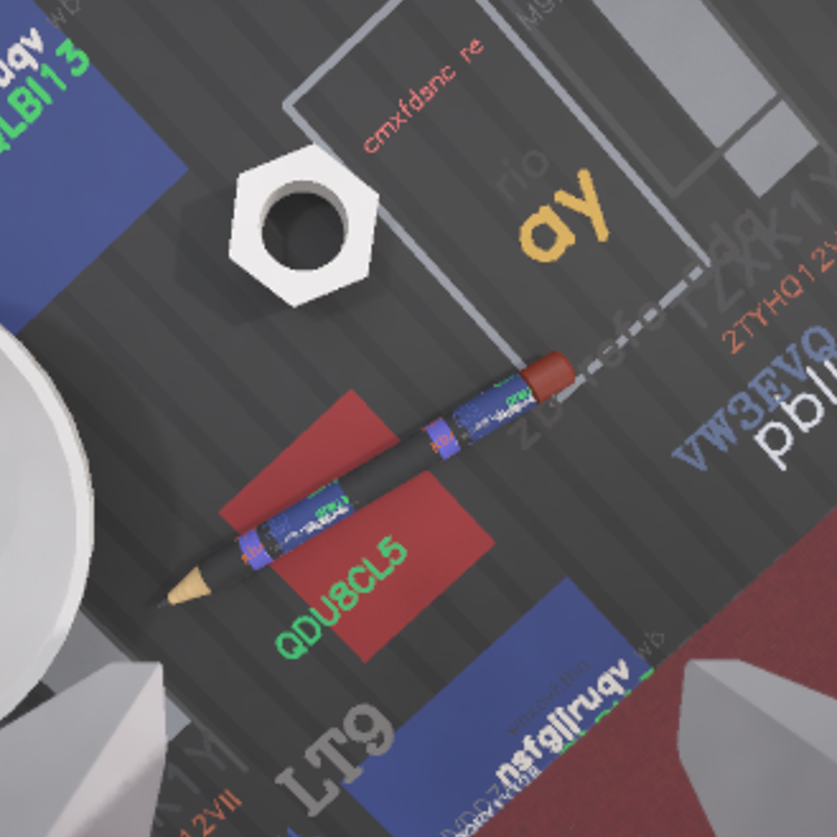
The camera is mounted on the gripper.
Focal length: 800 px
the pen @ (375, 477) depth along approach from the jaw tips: 112 mm.
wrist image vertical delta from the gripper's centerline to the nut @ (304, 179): Up by 58 mm.
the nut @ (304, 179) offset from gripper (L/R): Left by 15 mm.
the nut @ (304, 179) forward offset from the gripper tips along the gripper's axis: 113 mm.
